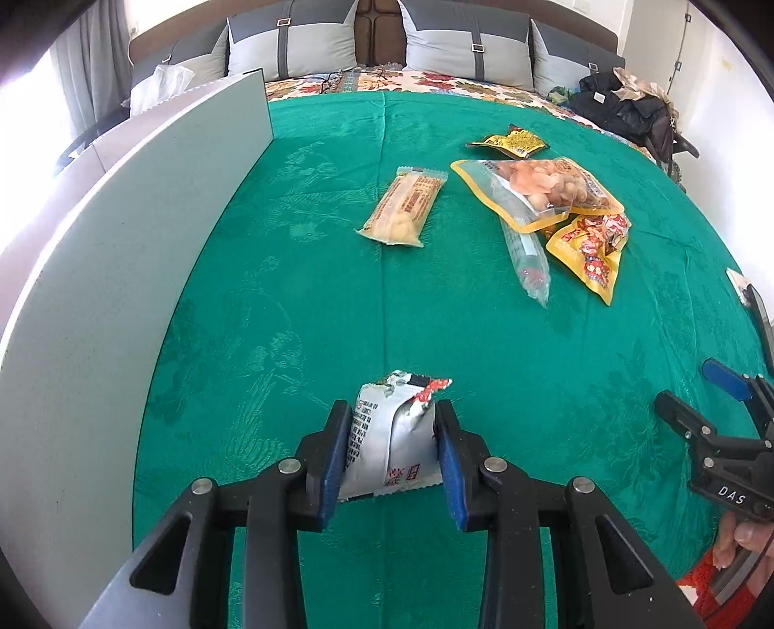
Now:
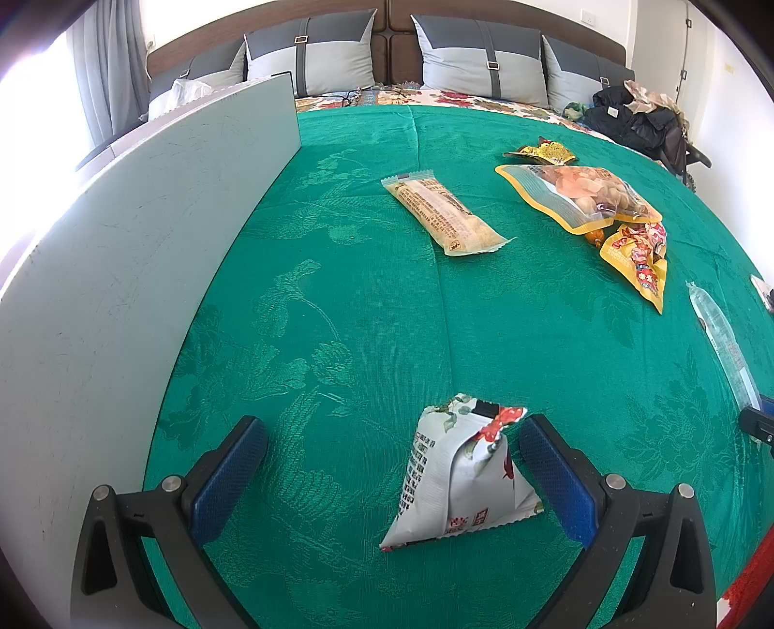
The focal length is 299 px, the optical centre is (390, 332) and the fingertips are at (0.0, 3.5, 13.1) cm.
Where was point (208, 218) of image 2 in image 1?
[182, 223]
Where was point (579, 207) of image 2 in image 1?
[530, 204]
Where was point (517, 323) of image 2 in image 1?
[451, 314]
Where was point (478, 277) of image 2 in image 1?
[420, 270]
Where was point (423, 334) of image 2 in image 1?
[363, 323]
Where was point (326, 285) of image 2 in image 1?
[284, 280]
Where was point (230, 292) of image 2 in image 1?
[204, 289]
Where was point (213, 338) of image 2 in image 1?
[190, 330]
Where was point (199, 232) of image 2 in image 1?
[175, 236]
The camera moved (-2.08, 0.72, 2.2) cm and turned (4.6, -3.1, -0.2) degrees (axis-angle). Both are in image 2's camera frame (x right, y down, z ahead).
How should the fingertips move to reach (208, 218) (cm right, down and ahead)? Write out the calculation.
Match in image 1: (182, 223)
Lens distortion: too large to triangulate
Estimated depth: about 14.7 cm
Right of the camera: about -11.1 cm
Down from the camera: about -6.9 cm
From the fingertips = (right, down, depth) - fingertips = (-11.1, -6.9, 14.7) - (0.0, 3.5, 13.1) = (-11.1, -10.4, 1.6) cm
Between the fingers? no
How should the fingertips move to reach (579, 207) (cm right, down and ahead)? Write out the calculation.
Match in image 1: (530, 204)
Lens distortion: too large to triangulate
Estimated depth: about 16.1 cm
Right of the camera: about 12.9 cm
Down from the camera: about -8.5 cm
From the fingertips = (right, down, depth) - fingertips = (12.9, -8.5, 16.1) - (0.0, 3.5, 13.1) = (12.9, -12.0, 3.0) cm
Between the fingers? no
